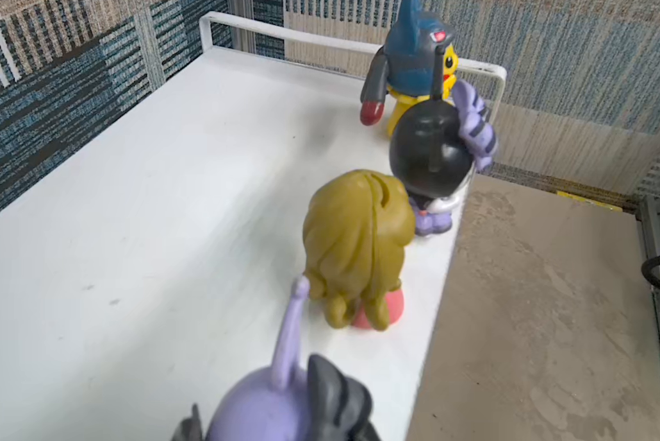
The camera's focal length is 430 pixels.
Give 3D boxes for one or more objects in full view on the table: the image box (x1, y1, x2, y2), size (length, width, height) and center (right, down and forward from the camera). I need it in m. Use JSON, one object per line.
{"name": "olive yellow haired figurine", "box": [302, 170, 415, 331], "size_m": [0.032, 0.027, 0.052], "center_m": [0.007, 0.015, 0.146]}

